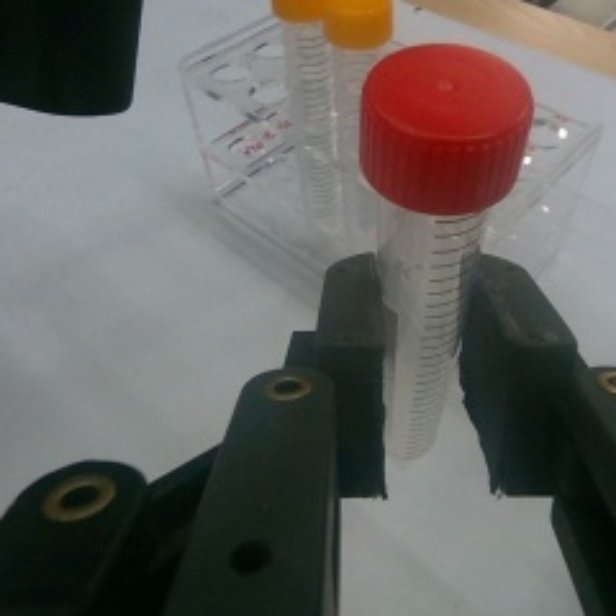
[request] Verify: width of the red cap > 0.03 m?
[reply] Nope.
